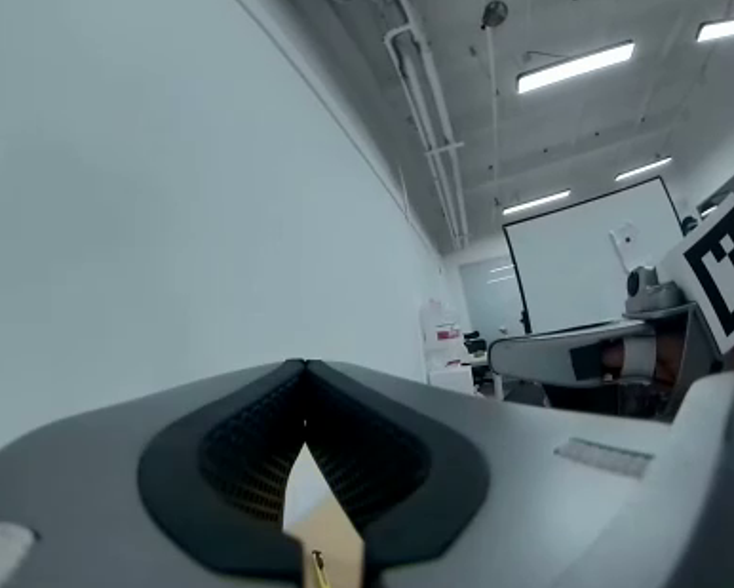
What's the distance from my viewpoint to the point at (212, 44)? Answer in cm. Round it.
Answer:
Around 44 cm.
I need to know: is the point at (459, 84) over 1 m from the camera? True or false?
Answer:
True.
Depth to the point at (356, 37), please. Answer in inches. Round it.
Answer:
Around 74 in.
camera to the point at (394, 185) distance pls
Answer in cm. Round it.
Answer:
Around 226 cm.
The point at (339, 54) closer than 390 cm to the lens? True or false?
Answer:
True.
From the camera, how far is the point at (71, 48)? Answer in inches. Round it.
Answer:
Around 6 in.
